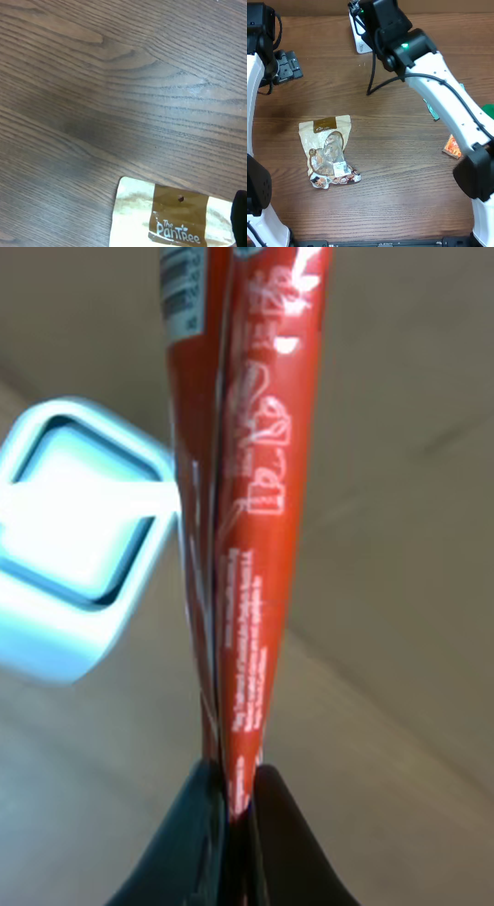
gripper pushed 9.9 centimetres where it points... still short of the gold-and-brown snack bag at (178, 216)?
A: Yes B: No
A
Would you need to slide right to line up with the gold-and-brown snack bag at (178, 216)?
A: Yes B: No
A
In the wrist camera, up or down from the end effector centerline, how far is the gold-and-brown snack bag at (178, 216)?
A: 16 centimetres down B: 16 centimetres up
A
